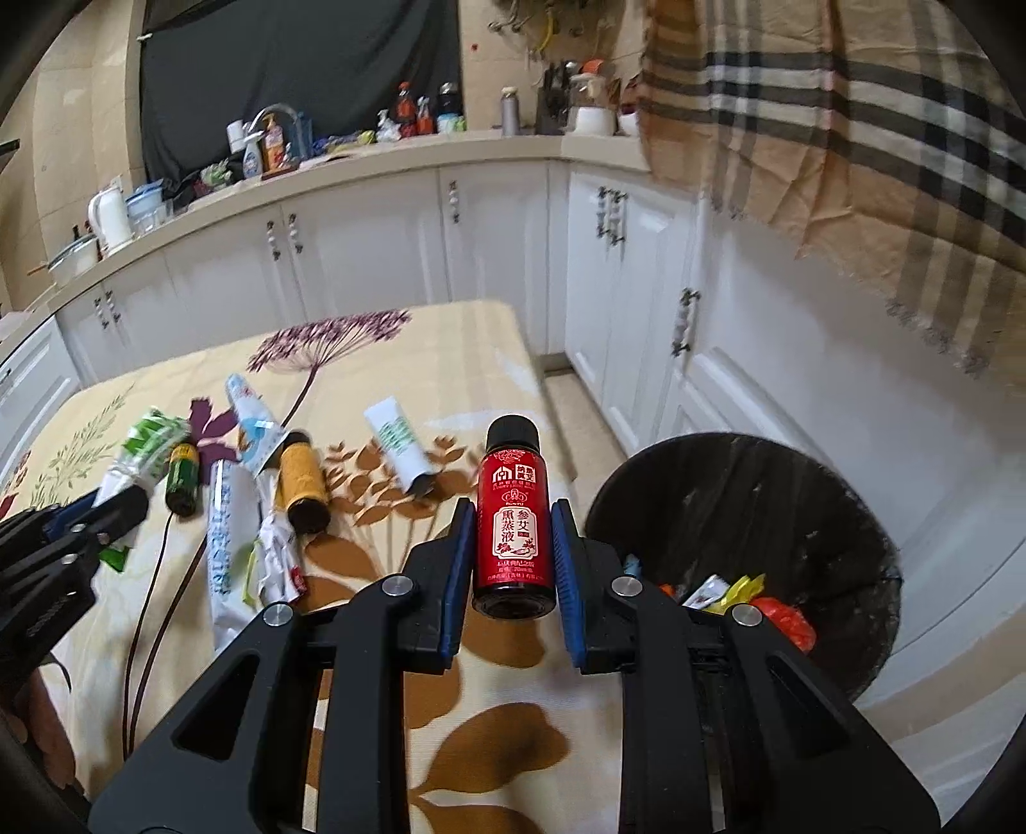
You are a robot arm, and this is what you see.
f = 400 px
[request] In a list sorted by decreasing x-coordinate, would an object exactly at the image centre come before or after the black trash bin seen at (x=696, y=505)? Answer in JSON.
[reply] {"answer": "after"}
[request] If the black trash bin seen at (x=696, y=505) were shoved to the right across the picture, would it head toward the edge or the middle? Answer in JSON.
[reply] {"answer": "the edge"}
